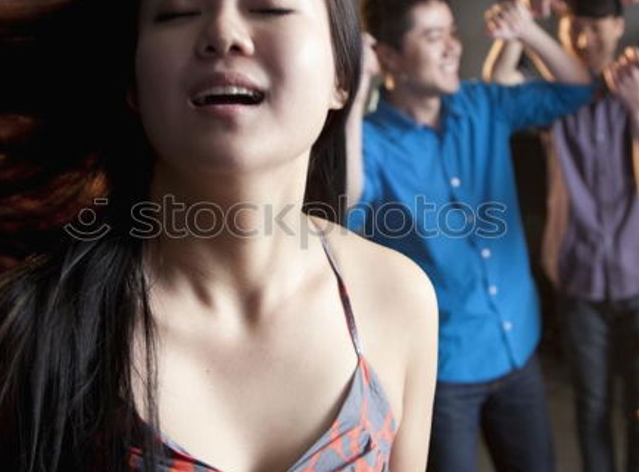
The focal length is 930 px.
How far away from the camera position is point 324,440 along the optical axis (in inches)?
33.8

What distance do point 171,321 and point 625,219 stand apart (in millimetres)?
2045

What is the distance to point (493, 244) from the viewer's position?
2.18 metres

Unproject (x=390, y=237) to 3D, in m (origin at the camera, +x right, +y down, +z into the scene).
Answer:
(0.16, 0.00, 2.06)

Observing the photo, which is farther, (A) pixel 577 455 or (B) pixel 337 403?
(A) pixel 577 455

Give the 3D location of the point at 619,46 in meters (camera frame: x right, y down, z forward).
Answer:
(1.56, -0.99, 4.91)

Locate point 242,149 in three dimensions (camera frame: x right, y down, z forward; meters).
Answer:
(-0.07, -0.07, 0.80)

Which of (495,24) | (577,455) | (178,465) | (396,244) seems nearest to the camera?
(178,465)

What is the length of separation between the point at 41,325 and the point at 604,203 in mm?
2125

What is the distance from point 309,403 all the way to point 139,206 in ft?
0.85

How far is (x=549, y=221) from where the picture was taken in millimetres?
2815

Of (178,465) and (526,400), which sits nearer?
(178,465)

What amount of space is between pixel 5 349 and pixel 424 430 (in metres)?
0.45

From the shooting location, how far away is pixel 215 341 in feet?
2.93

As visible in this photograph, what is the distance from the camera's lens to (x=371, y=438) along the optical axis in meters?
0.90

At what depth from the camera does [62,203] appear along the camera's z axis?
106 cm

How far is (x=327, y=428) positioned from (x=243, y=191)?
0.24 metres

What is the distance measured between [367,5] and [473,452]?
110 cm

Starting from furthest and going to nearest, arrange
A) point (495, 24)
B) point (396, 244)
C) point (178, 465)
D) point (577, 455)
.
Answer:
point (577, 455)
point (495, 24)
point (396, 244)
point (178, 465)

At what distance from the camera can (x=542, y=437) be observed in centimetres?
219

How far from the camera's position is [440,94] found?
2206mm

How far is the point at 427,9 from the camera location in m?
2.20

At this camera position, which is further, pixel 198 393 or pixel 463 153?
pixel 463 153
